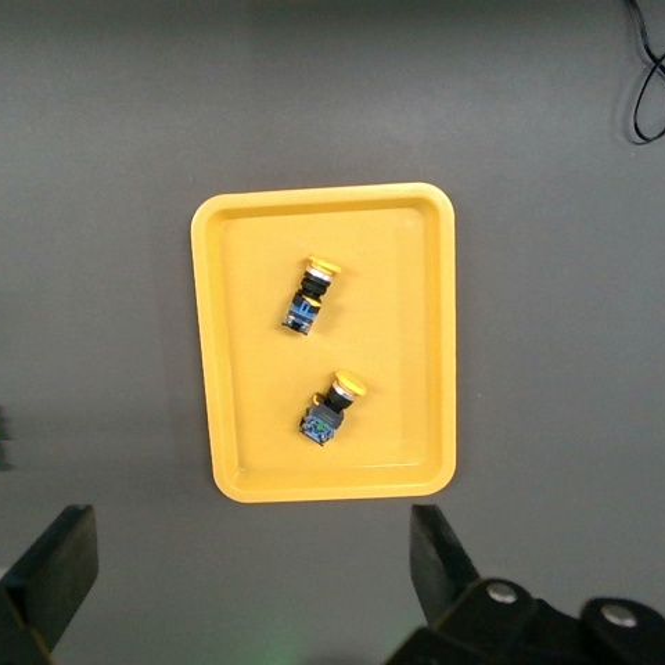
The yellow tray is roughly 26 cm across.
